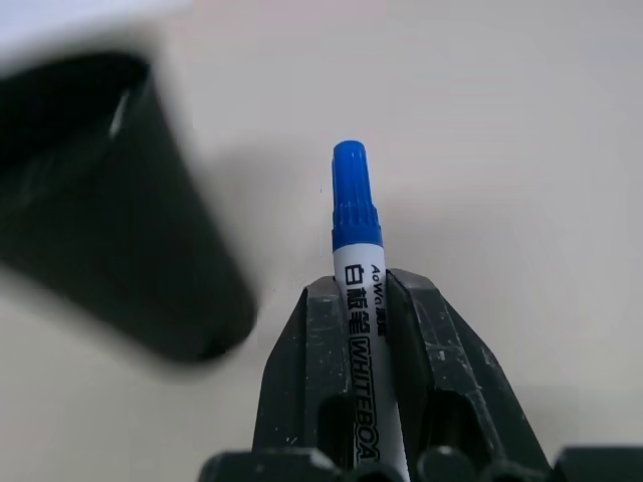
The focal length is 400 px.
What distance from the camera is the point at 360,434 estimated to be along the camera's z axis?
0.287ft

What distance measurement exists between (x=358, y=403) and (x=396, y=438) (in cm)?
1.1

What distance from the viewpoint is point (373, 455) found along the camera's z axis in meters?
0.087

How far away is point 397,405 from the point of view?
0.282 ft

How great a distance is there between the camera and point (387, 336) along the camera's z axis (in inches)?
3.63

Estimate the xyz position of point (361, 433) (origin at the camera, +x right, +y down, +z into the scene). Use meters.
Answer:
(0.009, 0.042, 0.087)

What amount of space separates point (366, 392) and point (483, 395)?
3.1cm

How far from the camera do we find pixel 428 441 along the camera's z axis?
66mm

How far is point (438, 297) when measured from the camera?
0.083 m

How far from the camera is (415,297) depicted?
8.2cm

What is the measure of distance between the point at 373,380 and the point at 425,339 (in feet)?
0.078

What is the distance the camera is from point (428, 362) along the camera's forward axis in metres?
0.065

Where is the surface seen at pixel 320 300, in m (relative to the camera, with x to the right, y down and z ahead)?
(0.000, 0.012, 0.082)

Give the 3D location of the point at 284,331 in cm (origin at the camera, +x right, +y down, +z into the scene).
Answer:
(-0.7, 1.7, 7.6)

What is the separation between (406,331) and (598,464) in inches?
1.34

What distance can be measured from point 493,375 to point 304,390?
0.104ft

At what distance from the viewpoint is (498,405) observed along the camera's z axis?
0.200ft
